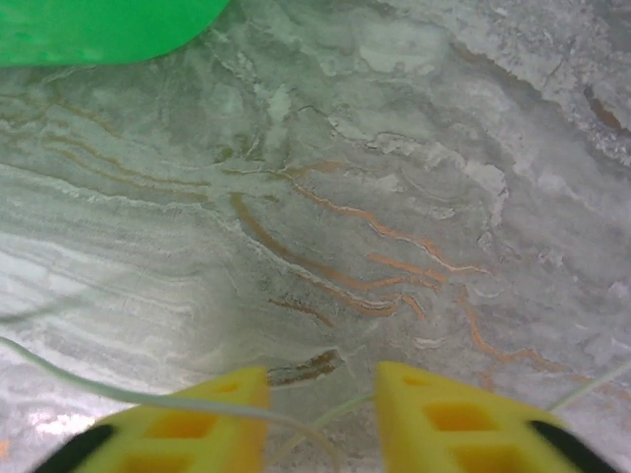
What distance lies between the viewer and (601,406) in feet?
0.36

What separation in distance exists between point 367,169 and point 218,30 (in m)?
0.05

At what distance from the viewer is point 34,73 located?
0.10 meters

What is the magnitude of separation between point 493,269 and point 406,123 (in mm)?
47

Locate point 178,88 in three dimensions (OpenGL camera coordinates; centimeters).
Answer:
(-3.6, 3.9, -10.0)

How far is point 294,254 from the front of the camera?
102 millimetres

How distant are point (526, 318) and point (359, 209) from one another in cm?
5.6

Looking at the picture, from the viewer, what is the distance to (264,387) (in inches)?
3.40

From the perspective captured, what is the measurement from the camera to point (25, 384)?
9.7 cm

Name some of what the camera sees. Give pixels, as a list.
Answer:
- whitish cable [99, 385]

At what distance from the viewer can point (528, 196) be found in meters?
0.11

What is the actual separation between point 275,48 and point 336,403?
96mm

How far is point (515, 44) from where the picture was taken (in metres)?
0.11

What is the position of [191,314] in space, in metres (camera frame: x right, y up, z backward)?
(-0.033, -0.020, -0.100)

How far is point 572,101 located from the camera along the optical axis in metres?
0.11
